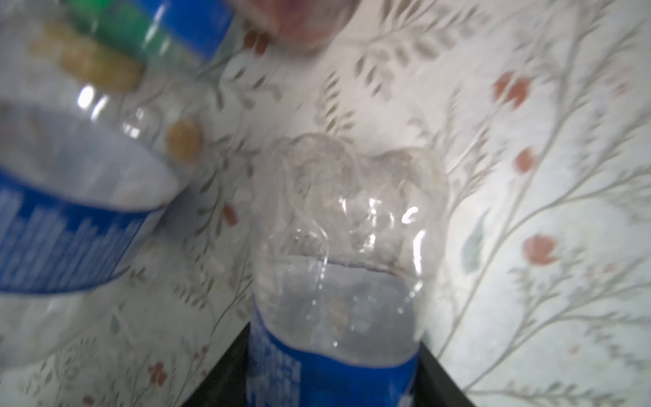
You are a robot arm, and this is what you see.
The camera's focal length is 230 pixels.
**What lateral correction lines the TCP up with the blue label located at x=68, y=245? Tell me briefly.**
From here, 8.4 cm to the left.

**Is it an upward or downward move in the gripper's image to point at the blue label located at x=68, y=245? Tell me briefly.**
I'd say up.

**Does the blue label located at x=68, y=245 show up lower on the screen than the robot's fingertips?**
No.

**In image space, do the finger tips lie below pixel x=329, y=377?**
No.

